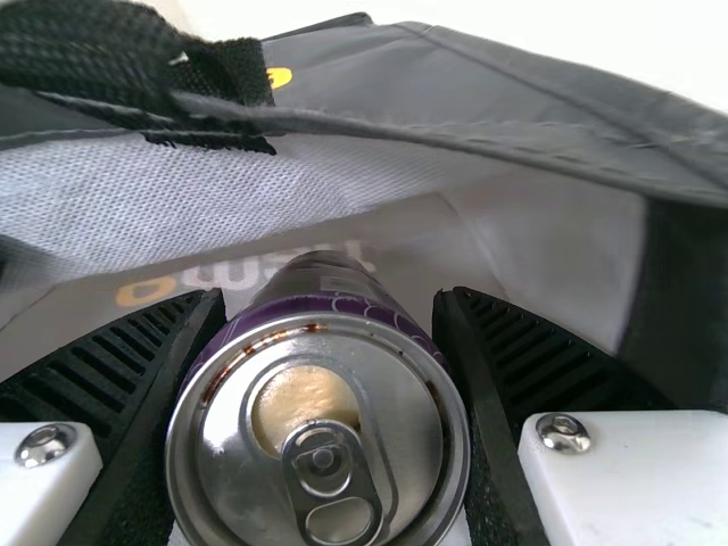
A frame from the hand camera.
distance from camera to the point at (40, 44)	0.06 m
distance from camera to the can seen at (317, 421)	0.08 m
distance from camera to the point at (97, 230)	0.11 m
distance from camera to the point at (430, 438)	0.08 m
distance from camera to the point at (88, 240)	0.11 m
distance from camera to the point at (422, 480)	0.08 m
